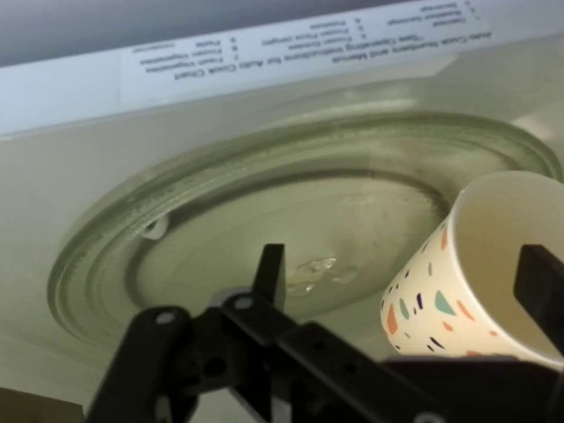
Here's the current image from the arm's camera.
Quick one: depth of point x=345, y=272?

Close to 26 cm.

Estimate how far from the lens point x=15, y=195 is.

Roughly 16 cm from the viewpoint.

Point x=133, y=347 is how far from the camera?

Depth: 10 cm.

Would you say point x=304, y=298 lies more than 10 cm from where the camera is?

yes

